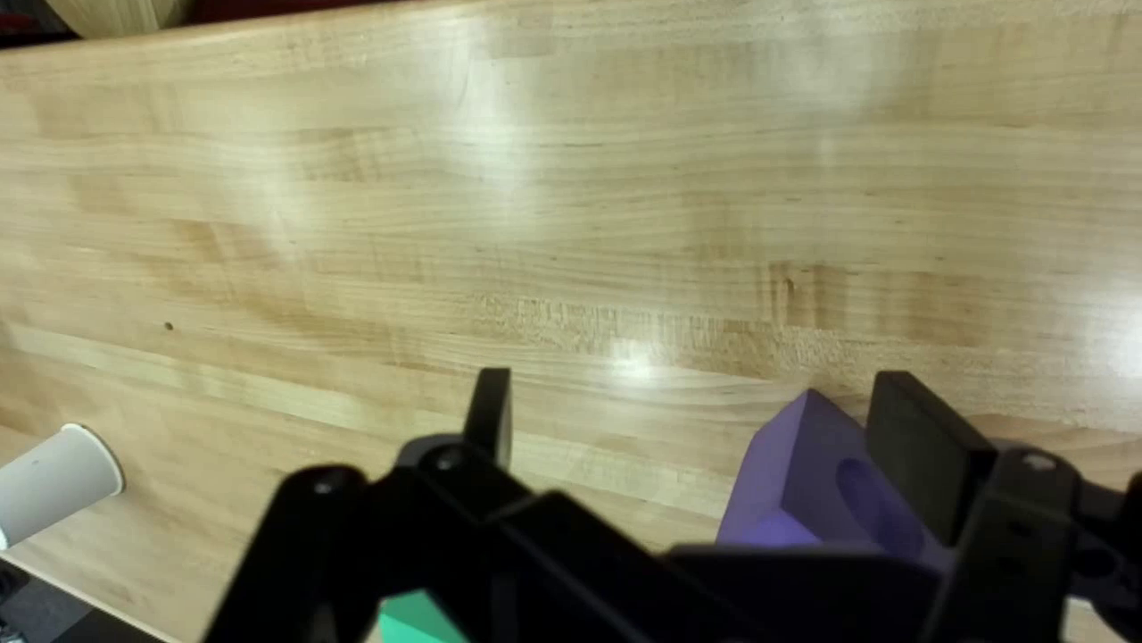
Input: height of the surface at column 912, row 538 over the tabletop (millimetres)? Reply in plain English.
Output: It's 41 millimeters up.
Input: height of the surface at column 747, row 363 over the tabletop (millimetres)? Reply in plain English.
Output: Its height is 0 millimeters.
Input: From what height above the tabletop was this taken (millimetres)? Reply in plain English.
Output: It's 246 millimeters up.
